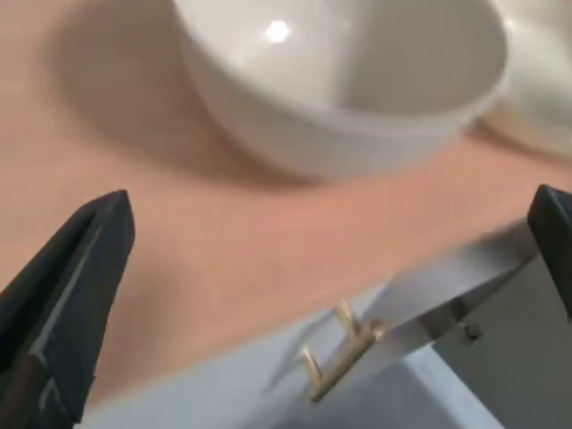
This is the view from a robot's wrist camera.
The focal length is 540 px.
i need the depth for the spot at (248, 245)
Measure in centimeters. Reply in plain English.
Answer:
Looking through the camera, the spot at (248, 245) is about 20 centimeters away.
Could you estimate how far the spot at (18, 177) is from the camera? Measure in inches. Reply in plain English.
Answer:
From the lens, the spot at (18, 177) is about 8 inches away.
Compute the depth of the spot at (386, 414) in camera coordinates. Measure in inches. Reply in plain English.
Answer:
The spot at (386, 414) is at a depth of 38 inches.
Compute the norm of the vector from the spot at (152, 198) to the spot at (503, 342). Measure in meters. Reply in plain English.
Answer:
Between the spot at (152, 198) and the spot at (503, 342), the distance is 0.67 meters.
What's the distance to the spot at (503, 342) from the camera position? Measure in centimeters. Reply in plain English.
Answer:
Relative to the camera, the spot at (503, 342) sits at a depth of 74 centimeters.
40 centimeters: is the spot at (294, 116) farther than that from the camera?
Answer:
No.
